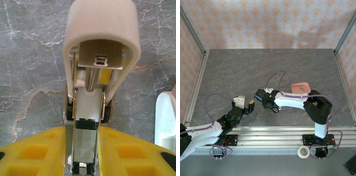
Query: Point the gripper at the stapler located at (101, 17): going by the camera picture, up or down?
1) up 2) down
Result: 1
